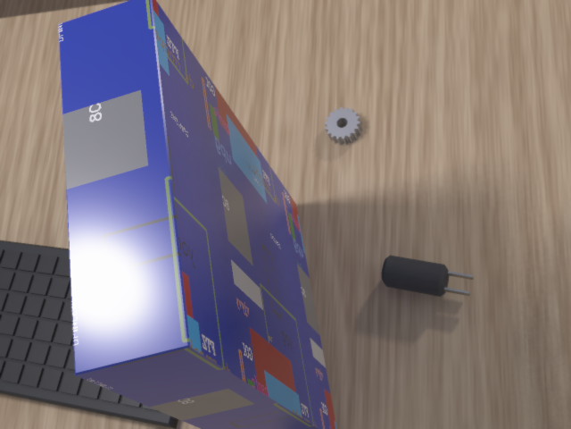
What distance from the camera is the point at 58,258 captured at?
730mm

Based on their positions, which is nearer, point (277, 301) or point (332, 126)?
point (277, 301)

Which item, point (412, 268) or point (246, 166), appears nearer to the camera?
point (246, 166)

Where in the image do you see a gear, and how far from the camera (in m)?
(345, 131), 0.700 m

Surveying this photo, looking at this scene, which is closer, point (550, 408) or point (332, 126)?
point (550, 408)

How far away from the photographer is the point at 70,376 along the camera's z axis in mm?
681

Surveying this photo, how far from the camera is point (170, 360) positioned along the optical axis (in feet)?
1.234

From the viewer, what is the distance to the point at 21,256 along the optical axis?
0.743 meters

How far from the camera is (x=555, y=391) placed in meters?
0.588

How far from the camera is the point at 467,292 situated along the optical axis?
61.5 centimetres

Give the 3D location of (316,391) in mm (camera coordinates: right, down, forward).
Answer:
(21, 122, 586)

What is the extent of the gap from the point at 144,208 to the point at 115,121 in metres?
0.053

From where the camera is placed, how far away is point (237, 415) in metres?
0.490

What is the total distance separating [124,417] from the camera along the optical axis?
661 mm

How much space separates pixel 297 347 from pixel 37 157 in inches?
14.43

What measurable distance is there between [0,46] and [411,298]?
0.509 metres

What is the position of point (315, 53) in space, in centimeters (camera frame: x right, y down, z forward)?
(2.7, -14.4, 75.4)

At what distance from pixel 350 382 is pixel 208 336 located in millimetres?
264
